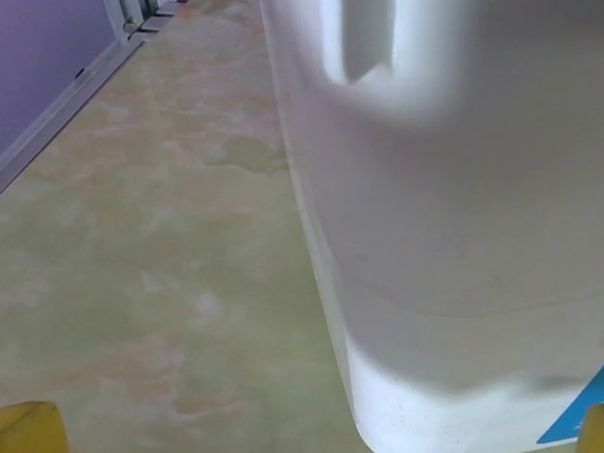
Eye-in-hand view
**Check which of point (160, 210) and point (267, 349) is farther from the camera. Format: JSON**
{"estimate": "point (160, 210)"}

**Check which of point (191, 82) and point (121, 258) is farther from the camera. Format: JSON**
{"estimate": "point (191, 82)"}

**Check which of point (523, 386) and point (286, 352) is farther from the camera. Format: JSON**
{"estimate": "point (286, 352)"}

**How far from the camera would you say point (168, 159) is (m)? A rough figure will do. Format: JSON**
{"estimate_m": 0.28}

